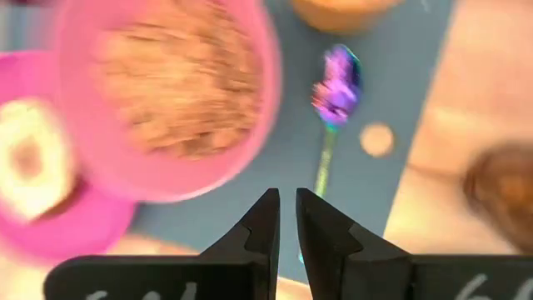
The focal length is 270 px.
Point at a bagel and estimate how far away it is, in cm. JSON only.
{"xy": [37, 166], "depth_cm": 21.6}
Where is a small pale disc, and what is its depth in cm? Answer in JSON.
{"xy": [376, 137], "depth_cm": 19.8}
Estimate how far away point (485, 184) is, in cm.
19.4
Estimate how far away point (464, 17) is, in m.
0.17
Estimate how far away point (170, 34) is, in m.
0.17
